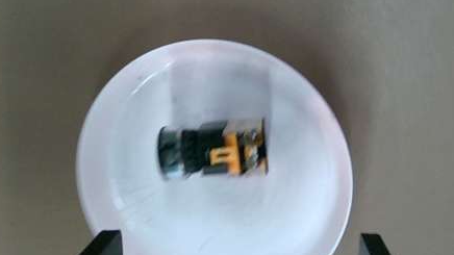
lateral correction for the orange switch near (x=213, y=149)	0.9 in to the left
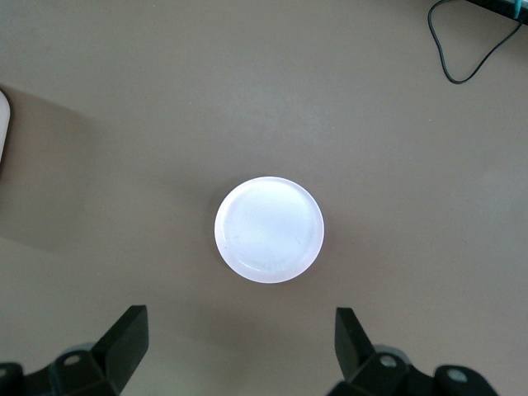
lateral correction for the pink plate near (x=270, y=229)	0.9 in to the right
